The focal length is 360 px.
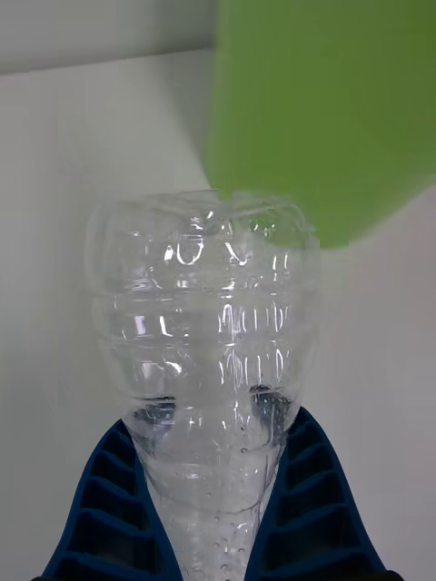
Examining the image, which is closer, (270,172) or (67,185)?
(270,172)

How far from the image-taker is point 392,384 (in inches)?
8.84

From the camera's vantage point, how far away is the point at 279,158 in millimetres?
188

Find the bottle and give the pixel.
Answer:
(204,309)

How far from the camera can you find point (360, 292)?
24.2cm

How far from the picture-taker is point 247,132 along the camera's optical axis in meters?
0.187

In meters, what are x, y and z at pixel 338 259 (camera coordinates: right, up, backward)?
(0.085, 0.023, -0.249)

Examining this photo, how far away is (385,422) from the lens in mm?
216

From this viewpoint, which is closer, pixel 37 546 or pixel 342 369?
pixel 37 546

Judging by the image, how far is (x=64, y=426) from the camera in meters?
0.202

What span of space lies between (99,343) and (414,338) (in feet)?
0.670

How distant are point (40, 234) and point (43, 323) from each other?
0.199 feet

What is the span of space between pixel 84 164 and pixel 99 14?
9.8 cm

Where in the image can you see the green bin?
(318, 110)

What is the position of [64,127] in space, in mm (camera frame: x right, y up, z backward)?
(-110, 120, -257)

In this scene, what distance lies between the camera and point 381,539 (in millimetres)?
194

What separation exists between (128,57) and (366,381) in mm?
292

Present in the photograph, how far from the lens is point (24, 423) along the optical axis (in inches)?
7.91
